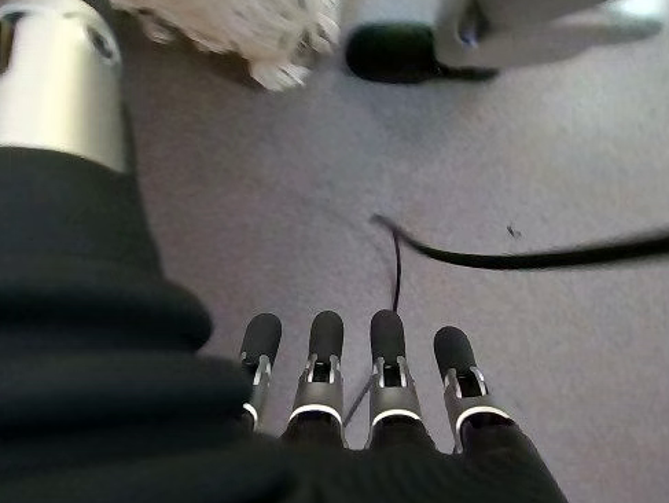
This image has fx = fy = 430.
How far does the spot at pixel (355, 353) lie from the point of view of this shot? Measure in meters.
0.571 m
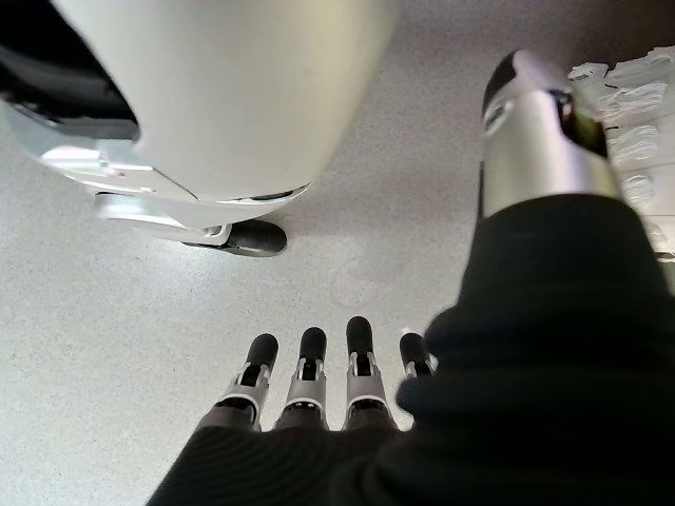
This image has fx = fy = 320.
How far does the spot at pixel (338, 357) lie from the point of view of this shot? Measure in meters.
0.589 m
